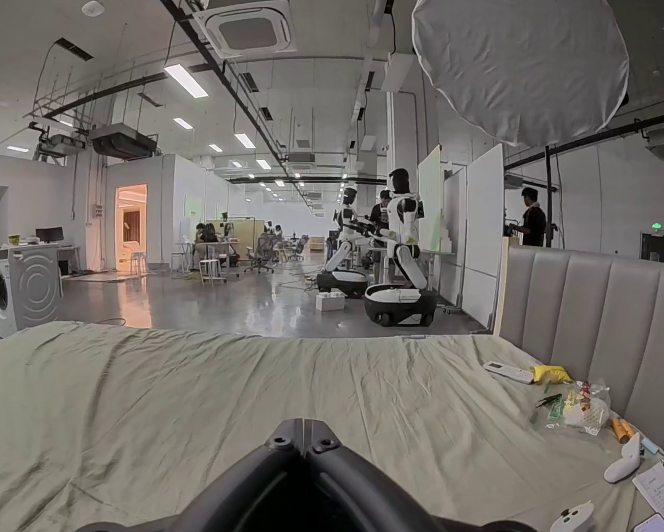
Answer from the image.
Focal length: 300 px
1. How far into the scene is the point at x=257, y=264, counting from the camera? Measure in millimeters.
6679 millimeters
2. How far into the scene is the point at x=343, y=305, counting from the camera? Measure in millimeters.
3485 millimeters
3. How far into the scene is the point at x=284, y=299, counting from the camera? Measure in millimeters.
4120 millimeters
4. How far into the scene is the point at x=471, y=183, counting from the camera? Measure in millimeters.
3123 millimeters
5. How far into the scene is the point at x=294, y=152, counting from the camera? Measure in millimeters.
7720 millimeters
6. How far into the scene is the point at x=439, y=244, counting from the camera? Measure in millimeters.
3625 millimeters
